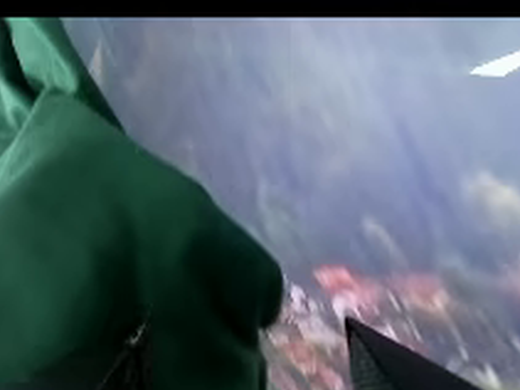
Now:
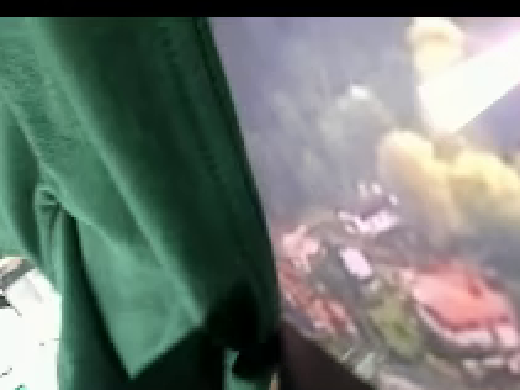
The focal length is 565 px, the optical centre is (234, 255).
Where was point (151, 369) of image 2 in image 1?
on the gripper
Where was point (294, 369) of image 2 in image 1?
on the gripper
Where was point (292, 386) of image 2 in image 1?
on the gripper
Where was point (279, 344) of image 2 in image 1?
on the gripper
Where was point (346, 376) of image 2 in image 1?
on the gripper
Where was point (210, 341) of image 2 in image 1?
on the gripper
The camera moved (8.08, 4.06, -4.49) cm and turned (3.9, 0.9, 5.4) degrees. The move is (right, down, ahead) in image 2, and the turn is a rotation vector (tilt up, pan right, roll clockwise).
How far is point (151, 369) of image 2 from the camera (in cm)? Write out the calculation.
Same point in image 1: it moves with the camera, so can't triangulate
Depth ≈ 14.7 cm
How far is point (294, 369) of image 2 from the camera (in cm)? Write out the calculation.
Same point in image 1: it moves with the camera, so can't triangulate
Depth ≈ 15.4 cm
